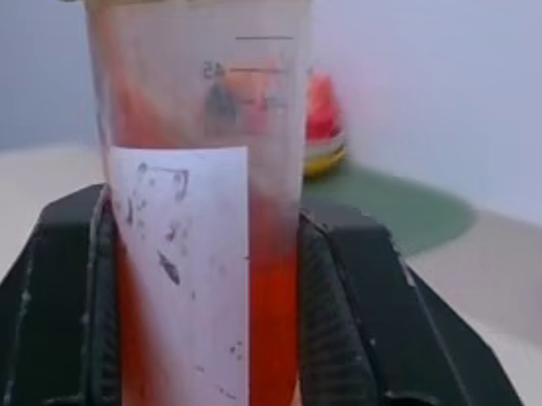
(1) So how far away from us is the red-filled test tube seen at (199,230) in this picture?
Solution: 83 mm.
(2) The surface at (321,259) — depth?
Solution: 84 mm.
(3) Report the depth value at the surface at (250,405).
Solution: 90 mm.
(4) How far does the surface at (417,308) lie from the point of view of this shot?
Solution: 75 mm.
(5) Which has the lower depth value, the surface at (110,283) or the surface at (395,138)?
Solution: The surface at (110,283).
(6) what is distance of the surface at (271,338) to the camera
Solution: 90 mm.
